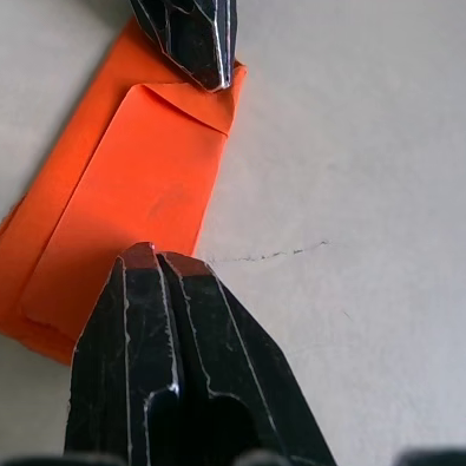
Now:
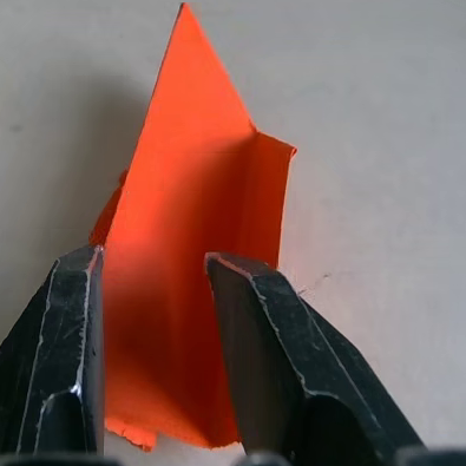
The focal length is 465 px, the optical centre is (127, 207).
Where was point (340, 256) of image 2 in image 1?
[324, 195]
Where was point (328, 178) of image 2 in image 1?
[327, 117]
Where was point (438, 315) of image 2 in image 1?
[403, 279]
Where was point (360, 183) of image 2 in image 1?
[356, 133]
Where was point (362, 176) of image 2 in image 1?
[359, 127]
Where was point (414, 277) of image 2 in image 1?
[389, 237]
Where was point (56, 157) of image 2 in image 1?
out of view
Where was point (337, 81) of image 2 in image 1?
[353, 31]
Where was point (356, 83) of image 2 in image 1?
[371, 39]
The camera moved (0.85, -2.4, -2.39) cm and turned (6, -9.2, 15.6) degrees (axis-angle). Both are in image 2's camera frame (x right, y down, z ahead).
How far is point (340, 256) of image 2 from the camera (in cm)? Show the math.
Match in image 1: (324, 195)
Lens distortion: small
Corrected for the turn = (324, 195) rotated by (-6, 9.2, -15.6) degrees = (413, 177)
Disparity in y = 177 - 256 = -79 px
Pixels from centre = 177 - 207 = -30 px
Depth = (focal length × move down - pixels from centre × move ahead) / disparity = (465 × (-2.4) - (-30) × (-2.39)) / (-79) = (-1116 - 71.7) / (-79) = -1187.7 / (-79) = 15.0 cm
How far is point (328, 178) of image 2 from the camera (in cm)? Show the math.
Match in image 1: (327, 117)
Lens distortion: small
Corrected for the turn = (327, 117) rotated by (-6, 9.2, -15.6) degrees = (388, 97)
Disparity in y = 97 - 178 = -81 px
Pixels from centre = 97 - 207 = -110 px
Depth = (focal length × move down - pixels from centre × move ahead) / disparity = (465 × (-2.4) - (-110) × (-2.39)) / (-81) = (-1116 - 262.9) / (-81) = -1378.9 / (-81) = 17.0 cm
